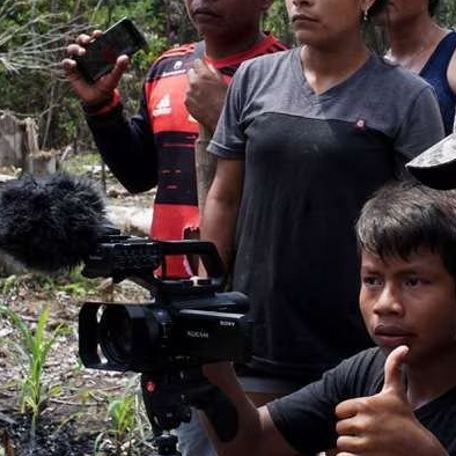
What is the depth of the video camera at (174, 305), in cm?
206.1
